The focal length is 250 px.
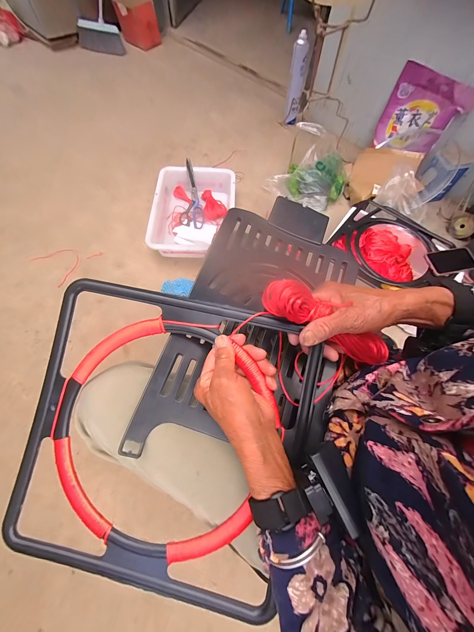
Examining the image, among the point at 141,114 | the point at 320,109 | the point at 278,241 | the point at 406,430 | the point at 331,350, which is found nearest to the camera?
the point at 406,430

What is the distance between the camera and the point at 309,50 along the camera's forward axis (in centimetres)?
108.2

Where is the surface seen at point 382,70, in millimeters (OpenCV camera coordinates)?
(650, -1098, 1098)

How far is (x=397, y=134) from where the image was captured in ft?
3.543

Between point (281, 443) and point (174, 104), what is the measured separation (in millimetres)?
1844

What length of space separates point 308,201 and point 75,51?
81.65 inches

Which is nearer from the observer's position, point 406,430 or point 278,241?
point 406,430

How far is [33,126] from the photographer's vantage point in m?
1.395

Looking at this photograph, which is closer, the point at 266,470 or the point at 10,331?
the point at 266,470

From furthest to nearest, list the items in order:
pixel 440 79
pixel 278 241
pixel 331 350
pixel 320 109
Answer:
pixel 320 109, pixel 440 79, pixel 278 241, pixel 331 350

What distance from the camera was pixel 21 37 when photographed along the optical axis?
169.3 cm

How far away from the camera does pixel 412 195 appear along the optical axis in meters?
0.957

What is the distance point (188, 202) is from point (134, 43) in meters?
1.687

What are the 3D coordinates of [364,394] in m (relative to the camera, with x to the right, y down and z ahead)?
(0.147, 0.091, 0.284)

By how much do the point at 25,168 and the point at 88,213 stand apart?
552 millimetres

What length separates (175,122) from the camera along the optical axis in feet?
4.379

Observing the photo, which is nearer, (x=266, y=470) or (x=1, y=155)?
(x=266, y=470)

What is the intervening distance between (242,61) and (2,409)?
2259 mm

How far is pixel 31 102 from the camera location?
1.478 meters

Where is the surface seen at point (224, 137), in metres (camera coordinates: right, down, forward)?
(-0.064, -0.946, 1.301)

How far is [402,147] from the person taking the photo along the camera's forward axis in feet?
3.451

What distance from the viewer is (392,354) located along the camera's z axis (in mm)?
376

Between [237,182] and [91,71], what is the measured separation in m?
1.435
